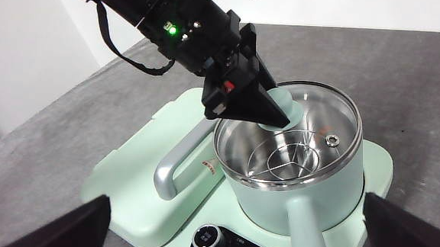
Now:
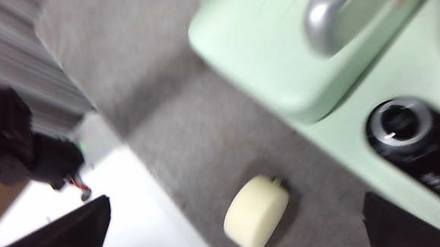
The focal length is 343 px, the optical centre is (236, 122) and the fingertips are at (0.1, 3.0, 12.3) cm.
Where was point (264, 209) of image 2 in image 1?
out of view
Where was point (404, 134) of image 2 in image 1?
[207, 244]
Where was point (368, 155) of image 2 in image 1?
out of view
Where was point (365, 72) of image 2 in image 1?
[194, 213]
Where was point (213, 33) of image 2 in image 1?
[99, 189]
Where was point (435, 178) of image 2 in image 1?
out of view
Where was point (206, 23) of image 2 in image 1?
[94, 186]
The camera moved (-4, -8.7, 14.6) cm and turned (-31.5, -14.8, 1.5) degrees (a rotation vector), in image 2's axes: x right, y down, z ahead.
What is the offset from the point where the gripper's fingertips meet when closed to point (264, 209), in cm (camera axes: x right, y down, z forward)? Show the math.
Match in image 1: out of view, so can't triangulate
Depth by eye ≈ 29.3 cm
Right of the camera = (x - centre x) × depth / focal length = (264 - 236) × 29.3 / 343 = 2.4 cm
Down from the camera = (y - centre y) × depth / focal length = (209 - 122) × 29.3 / 343 = 7.4 cm
From the fingertips = (right, down, depth) - fingertips = (2.4, 7.4, 29.3) - (0.1, 3.0, 12.3) = (2.3, 4.4, 17.0) cm
Between the fingers? no
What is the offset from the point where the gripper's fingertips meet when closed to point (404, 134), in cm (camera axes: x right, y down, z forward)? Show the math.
Match in image 1: (207, 244)
Lens distortion: small
With the camera's turn undone = (207, 244) rotated by (31.5, 14.8, -1.5) degrees = (299, 48)
Disparity in x = 299 - 404 = -105 px
Pixels from centre = 299 - 236 = 63 px
Depth = (focal length × move right - pixels from centre × move ahead) / disparity = (343 × (-4) - 63 × 14.6) / (-105) = (-1372 - 919.8) / (-105) = -2291.8 / (-105) = 21.8 cm
Right of the camera = (x - centre x) × depth / focal length = (404 - 236) × 21.8 / 343 = 10.7 cm
Down from the camera = (y - centre y) × depth / focal length = (134 - 122) × 21.8 / 343 = 0.8 cm
From the fingertips = (right, down, depth) - fingertips = (10.7, 0.8, 21.8) - (0.1, 3.0, 12.3) = (10.6, -2.2, 9.5) cm
Between the fingers? no
